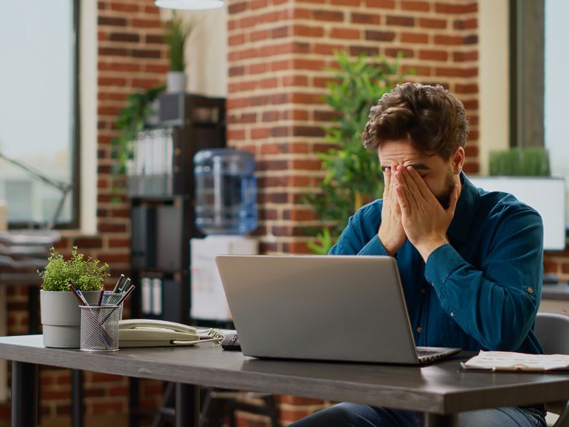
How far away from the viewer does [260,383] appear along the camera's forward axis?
287cm

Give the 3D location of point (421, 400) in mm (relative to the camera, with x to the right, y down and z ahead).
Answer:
(207, 282, 2499)

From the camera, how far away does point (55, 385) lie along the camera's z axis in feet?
29.2

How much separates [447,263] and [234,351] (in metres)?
0.48

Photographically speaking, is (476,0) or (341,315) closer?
(341,315)

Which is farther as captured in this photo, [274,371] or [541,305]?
[541,305]

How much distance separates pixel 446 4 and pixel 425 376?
5641 millimetres

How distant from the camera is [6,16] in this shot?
904 cm

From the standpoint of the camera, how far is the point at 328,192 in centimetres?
753

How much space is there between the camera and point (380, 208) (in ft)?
13.3

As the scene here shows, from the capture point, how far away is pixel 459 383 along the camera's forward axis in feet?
8.75

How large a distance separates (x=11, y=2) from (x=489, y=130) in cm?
274

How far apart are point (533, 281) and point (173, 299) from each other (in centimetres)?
490

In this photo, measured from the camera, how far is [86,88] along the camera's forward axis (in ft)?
30.4

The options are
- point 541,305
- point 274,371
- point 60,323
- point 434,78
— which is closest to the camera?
point 274,371

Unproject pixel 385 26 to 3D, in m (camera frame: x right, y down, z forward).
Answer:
(0.48, -0.89, 7.91)

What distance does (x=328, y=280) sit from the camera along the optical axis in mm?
2985

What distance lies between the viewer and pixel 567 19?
25.9ft

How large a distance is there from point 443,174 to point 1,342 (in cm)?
106

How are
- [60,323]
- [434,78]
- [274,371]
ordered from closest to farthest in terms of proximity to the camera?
1. [274,371]
2. [60,323]
3. [434,78]

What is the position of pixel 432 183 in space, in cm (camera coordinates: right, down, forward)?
(33, -7, 368)

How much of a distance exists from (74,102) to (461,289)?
613 centimetres

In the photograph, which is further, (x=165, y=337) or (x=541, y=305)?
(x=541, y=305)
